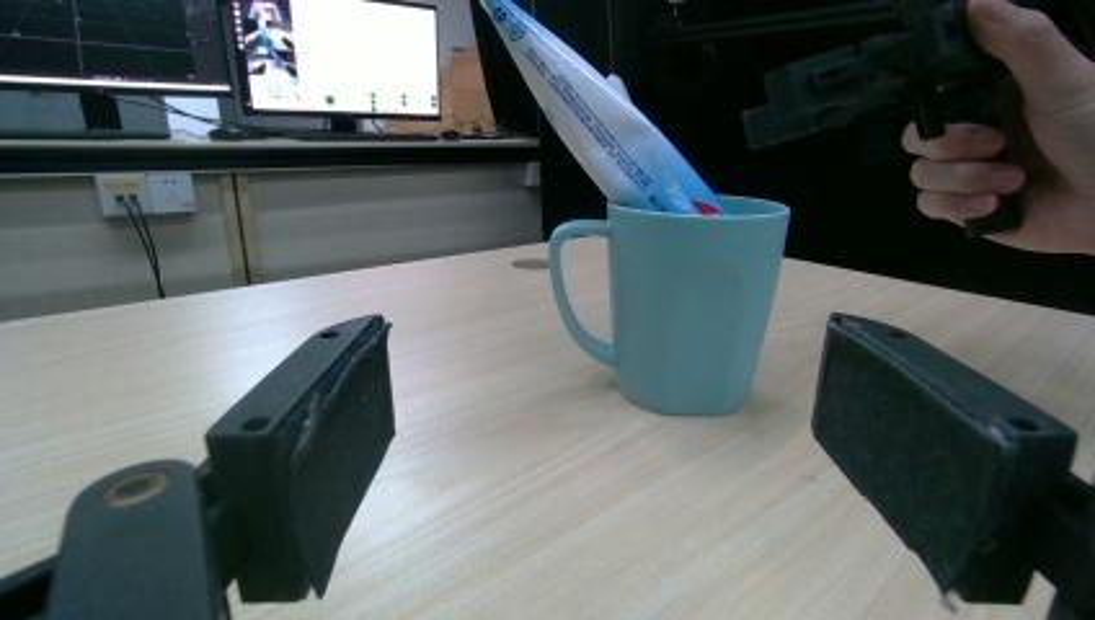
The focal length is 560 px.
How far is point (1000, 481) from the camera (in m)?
0.062
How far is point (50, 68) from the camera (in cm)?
133.3
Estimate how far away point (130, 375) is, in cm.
31.1
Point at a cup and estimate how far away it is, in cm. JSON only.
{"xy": [693, 264], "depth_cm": 25.0}
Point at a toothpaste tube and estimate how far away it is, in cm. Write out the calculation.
Pixel: (626, 153)
Opposite edges: (564, 139), (620, 90)
Span in the image = sqrt((620 - 564)**2 + (139 - 90)**2) = 74 px
Real span ~ 3.7 cm
Distance = focal length * real span / span in the image = 560 * 3.7 / 74 = 28.0 cm
